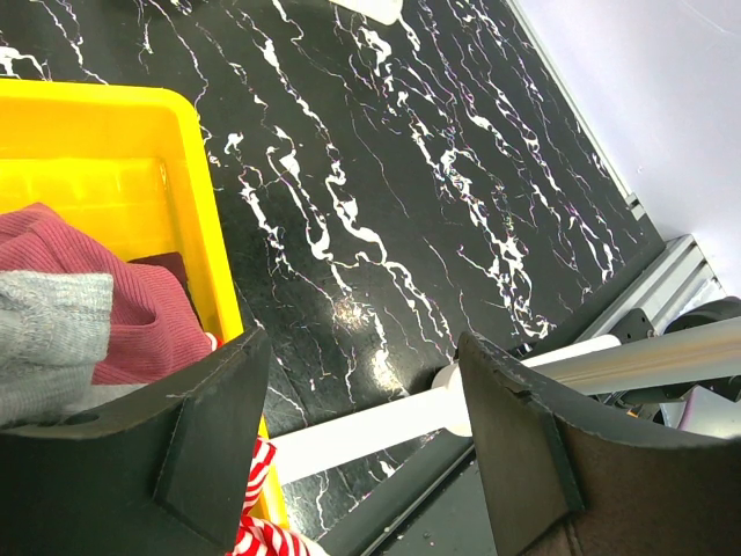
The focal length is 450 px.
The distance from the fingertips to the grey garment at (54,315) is 86 mm.
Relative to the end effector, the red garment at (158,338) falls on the left.
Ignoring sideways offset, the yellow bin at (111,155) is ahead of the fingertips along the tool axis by 180 mm.
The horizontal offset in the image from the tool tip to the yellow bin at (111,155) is 176 mm to the left.
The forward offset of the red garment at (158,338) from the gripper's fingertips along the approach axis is 6 mm.
